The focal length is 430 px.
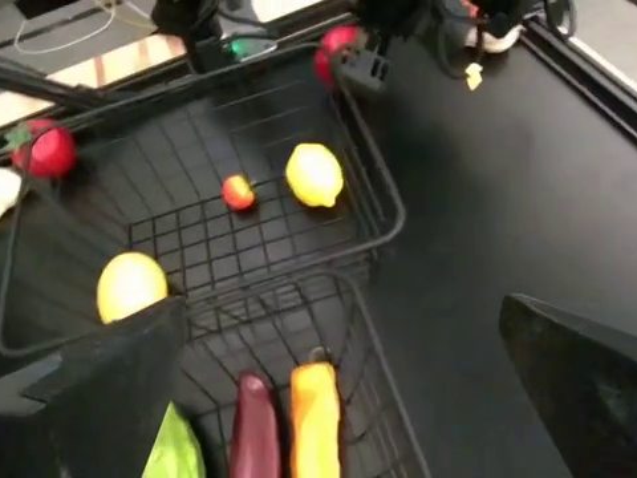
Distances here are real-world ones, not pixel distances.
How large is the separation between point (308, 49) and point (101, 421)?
1.993 ft

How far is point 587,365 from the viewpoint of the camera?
7.9 cm

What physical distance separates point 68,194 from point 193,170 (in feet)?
0.54

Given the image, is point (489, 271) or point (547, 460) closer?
point (547, 460)

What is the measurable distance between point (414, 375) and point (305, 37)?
479mm

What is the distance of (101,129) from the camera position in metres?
0.57

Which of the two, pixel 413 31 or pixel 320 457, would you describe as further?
pixel 413 31

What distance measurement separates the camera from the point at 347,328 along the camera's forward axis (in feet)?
1.25

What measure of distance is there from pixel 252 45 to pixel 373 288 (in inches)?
15.11

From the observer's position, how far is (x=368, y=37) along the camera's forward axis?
422 millimetres

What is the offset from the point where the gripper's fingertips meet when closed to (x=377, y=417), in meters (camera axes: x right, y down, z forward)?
(0.038, 0.121, 0.227)

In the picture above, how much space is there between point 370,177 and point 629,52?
5.877 ft

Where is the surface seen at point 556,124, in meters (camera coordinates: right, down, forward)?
(0.254, -0.123, 0.463)

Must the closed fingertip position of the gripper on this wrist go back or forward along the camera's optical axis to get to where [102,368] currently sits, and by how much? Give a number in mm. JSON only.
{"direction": "back", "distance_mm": 40}

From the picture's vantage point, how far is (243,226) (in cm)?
45.7

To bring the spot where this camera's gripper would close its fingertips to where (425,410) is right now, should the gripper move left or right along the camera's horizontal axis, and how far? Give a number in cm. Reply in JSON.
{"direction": "right", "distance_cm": 7.5}

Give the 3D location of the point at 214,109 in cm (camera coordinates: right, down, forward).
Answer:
(-13.8, -17.1, 56.6)

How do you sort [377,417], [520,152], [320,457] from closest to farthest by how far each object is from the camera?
[320,457] < [377,417] < [520,152]

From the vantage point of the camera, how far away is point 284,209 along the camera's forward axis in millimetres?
459

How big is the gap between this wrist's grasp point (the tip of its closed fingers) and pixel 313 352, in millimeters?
270

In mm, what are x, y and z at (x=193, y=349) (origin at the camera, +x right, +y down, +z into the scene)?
(-115, 102, 392)

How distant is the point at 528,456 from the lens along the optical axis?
12.15 inches

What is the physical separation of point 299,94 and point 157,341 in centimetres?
51.2

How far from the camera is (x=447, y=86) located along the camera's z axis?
52.2cm

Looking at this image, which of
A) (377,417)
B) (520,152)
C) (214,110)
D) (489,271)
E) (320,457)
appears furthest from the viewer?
(214,110)

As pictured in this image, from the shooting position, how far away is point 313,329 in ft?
1.26
